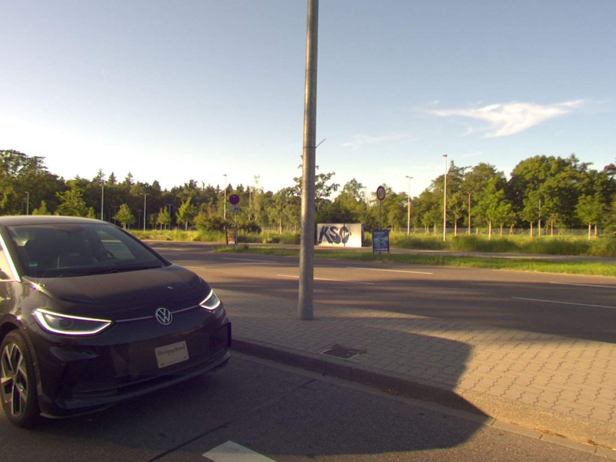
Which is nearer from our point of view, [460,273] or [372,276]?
[372,276]

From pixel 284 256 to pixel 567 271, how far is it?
11.1 meters

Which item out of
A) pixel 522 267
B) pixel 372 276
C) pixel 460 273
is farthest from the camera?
pixel 522 267

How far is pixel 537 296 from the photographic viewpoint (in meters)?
9.50

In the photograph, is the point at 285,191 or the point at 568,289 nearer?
the point at 568,289

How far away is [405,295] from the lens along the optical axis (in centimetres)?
929

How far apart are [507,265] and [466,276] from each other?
4104 mm

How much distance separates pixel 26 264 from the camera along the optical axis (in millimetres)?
3628

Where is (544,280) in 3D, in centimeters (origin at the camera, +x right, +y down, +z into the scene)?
(609, 123, 1254)

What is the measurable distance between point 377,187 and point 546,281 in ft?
25.8

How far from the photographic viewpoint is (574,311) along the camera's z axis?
7.84 m

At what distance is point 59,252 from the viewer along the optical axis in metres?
4.98

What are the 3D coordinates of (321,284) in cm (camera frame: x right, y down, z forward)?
(29, 121, 1074)

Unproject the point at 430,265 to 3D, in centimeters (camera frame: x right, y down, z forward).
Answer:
(448, 122, 1738)

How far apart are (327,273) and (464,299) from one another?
515cm

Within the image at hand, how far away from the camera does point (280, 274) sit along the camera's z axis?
13.2m

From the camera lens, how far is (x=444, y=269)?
1572cm

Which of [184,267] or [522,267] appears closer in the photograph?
[184,267]

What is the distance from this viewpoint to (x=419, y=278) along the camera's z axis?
12.4 metres

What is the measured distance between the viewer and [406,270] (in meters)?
14.9

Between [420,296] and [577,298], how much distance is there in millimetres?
2985

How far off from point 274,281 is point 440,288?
384 centimetres

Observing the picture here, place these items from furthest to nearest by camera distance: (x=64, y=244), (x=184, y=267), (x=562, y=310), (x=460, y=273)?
(x=460, y=273), (x=562, y=310), (x=64, y=244), (x=184, y=267)
